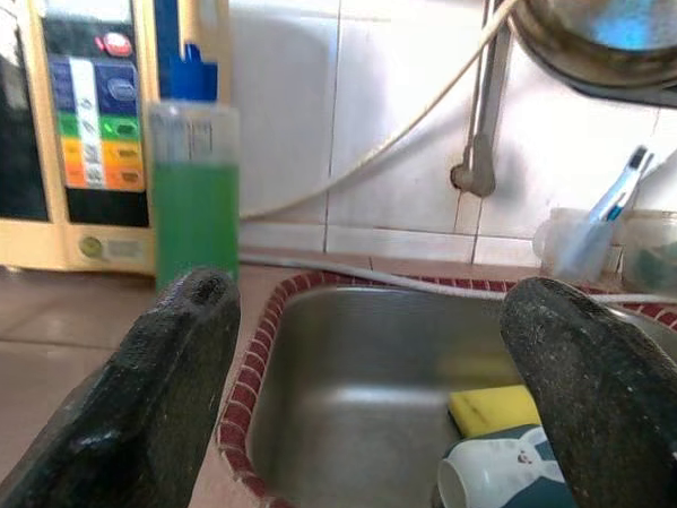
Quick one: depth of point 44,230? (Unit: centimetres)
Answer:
About 39.5 cm.
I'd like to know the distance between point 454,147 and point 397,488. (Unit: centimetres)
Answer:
Close to 38.0 cm.
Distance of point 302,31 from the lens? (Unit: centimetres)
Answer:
Point 302,31 sits about 51.4 cm away.
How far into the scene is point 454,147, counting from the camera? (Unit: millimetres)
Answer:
Point 454,147 sits about 548 mm away.
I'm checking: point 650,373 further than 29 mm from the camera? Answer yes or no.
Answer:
Yes.
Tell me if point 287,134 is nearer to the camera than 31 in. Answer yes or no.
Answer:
Yes.
